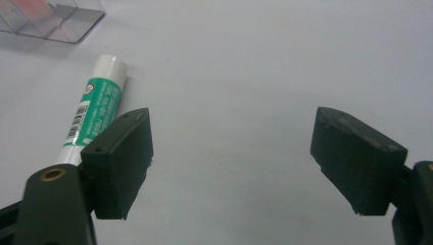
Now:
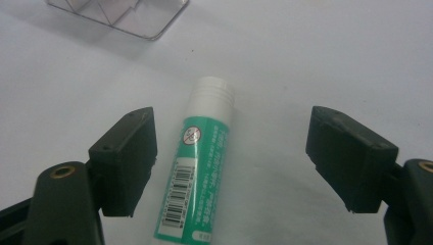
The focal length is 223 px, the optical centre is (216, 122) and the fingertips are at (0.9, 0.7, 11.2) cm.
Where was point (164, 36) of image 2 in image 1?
[86, 40]
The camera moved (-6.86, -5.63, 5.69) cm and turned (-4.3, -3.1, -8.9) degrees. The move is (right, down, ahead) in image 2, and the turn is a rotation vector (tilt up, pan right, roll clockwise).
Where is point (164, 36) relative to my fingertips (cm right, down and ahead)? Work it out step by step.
Same point in image 1: (86, 40)
Lens distortion: small
Without the rotation = (86, 40) rotated by (4.3, 3.1, 8.9) degrees = (113, 5)
Parallax in x = 113 - 164 = -51 px
Pixels from centre = 113 - 216 = -103 px
Depth = (focal length * move right - pixels from centre * move ahead) / parallax = (223 * (-6.86) - (-103) * 5.69) / (-51) = (-1529.78 - (-586.07)) / (-51) = -943.71 / (-51) = 18.5 cm
Right of the camera = (x - centre x) * depth / focal length = (164 - 216) * 18.5 / 223 = -4.3 cm
Down from the camera = (y - centre y) * depth / focal length = (36 - 122) * 18.5 / 223 = -7.1 cm
Offset = (right, down, depth) - fingertips = (-4.3, -7.1, 18.5) - (0.9, 0.7, 11.2) = (-5.2, -7.8, 7.3) cm
If I closed now, would that point be between the fingertips? no
